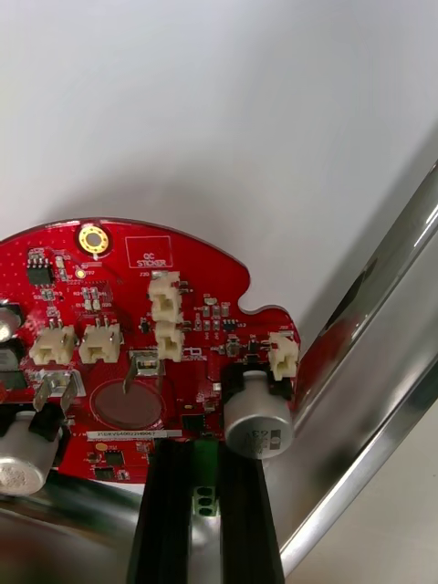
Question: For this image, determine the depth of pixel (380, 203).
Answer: approximately 115 millimetres

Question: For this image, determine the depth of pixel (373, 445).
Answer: approximately 105 millimetres

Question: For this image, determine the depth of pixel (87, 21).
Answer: approximately 87 millimetres

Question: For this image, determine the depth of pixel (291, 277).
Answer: approximately 117 millimetres

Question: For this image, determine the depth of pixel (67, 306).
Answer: approximately 86 millimetres

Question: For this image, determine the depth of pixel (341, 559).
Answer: approximately 173 millimetres

